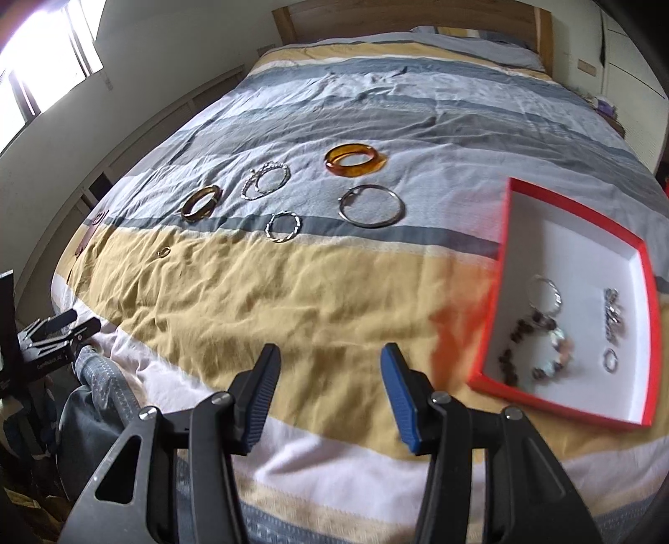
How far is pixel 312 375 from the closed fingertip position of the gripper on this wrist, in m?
0.06

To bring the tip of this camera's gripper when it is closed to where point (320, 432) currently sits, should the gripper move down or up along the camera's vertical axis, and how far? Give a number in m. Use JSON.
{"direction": "down", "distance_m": 0.068}

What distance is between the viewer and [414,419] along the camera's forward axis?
2.68 inches

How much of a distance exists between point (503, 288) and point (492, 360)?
64mm

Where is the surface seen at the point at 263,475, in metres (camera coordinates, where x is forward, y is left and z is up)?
(0.142, 0.048, -0.139)

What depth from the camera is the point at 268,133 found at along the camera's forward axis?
445 millimetres

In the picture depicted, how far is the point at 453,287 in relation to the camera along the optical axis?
0.19 m

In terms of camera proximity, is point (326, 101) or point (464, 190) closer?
point (464, 190)

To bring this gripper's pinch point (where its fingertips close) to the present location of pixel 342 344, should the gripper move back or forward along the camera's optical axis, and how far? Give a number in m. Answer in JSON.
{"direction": "forward", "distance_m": 0.056}

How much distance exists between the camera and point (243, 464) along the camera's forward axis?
147mm

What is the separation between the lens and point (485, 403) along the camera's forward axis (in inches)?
5.63

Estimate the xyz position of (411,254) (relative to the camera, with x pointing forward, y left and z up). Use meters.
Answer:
(0.220, -0.072, 0.024)

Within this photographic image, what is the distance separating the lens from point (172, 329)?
21.8cm

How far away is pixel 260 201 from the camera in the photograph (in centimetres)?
31.2

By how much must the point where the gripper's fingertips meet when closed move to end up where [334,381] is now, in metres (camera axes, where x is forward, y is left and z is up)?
(0.044, -0.002, -0.034)

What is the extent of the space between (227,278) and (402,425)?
22.4 centimetres

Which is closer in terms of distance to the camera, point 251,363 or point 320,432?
point 320,432

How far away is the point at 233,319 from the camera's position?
0.21 meters

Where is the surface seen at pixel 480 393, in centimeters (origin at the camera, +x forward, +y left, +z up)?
(14.9, -10.7, -8.0)

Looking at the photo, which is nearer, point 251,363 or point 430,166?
point 251,363

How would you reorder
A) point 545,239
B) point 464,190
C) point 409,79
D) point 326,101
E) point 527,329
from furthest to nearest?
point 409,79
point 326,101
point 464,190
point 545,239
point 527,329

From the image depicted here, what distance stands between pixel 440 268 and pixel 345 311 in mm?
89

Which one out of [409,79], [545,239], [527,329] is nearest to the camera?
[527,329]

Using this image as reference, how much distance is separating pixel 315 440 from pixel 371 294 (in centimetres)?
12.1

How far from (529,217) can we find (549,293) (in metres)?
0.09

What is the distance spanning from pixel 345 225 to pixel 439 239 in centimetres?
9.5

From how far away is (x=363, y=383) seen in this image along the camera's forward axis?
169mm
